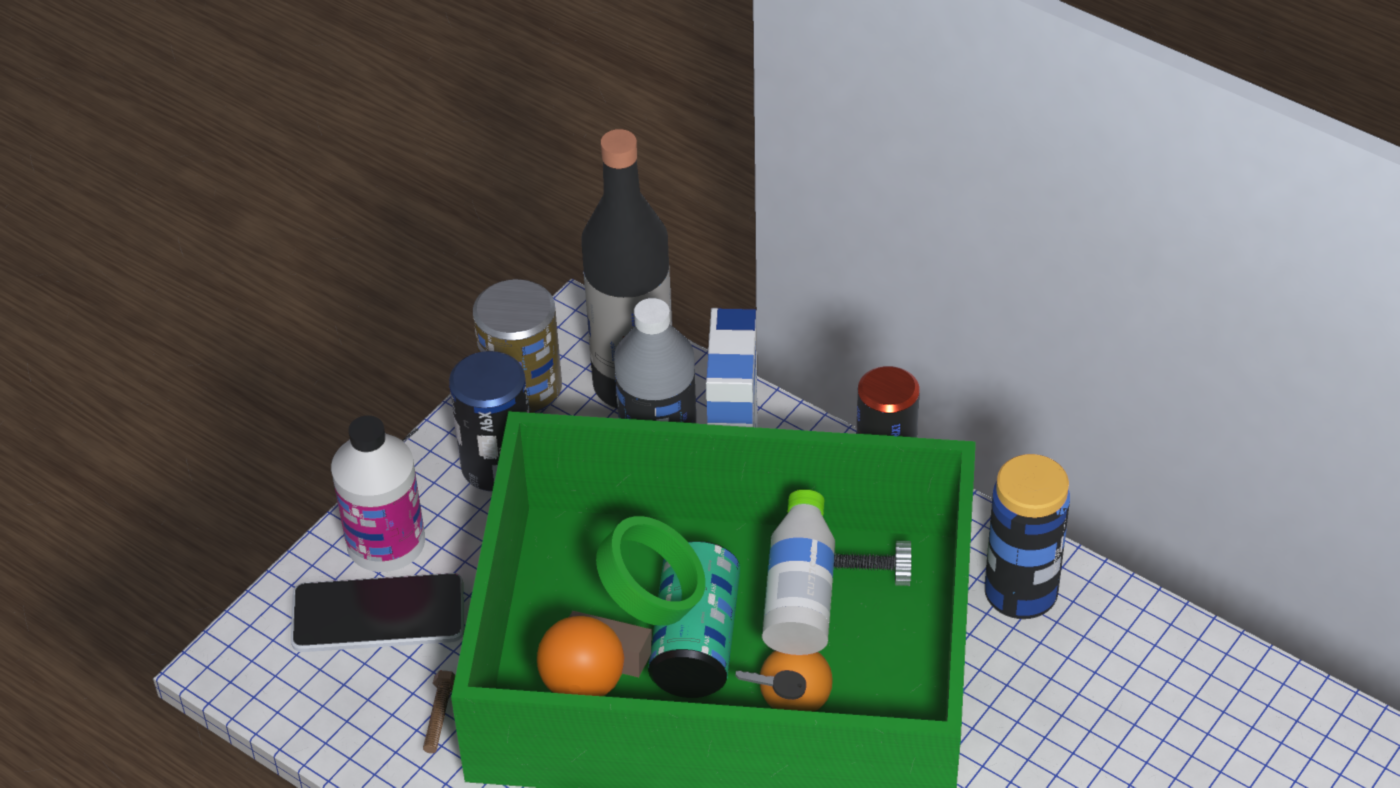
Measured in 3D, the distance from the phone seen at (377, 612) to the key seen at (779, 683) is 0.4 m.
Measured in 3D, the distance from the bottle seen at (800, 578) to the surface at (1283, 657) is 0.4 m.
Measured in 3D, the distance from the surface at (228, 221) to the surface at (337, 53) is 0.4 m.
